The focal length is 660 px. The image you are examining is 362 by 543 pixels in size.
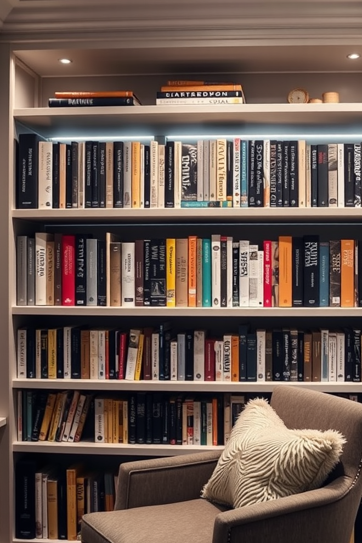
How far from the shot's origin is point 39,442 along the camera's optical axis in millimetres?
2895

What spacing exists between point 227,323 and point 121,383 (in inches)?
23.4

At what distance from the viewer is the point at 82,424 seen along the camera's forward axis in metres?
2.90

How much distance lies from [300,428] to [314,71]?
5.52 feet

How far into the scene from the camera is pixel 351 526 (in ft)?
6.67

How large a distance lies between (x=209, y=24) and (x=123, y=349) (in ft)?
4.62

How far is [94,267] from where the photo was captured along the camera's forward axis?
2881 mm

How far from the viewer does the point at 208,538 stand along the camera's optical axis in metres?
2.01

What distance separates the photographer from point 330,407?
220 cm

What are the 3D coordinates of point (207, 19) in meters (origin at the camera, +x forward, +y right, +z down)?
(2.73, 0.11, -1.03)

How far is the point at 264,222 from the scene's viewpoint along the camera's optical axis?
3.05 m

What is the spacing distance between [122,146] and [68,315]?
755 millimetres

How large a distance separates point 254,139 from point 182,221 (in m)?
0.49

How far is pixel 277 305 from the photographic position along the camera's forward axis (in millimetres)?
2788

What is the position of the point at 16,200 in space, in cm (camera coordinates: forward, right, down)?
(294, -72, -31)

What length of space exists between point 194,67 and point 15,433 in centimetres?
183

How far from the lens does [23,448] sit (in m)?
2.87

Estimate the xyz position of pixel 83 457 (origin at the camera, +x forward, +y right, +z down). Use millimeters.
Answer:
(3143, -465, 883)
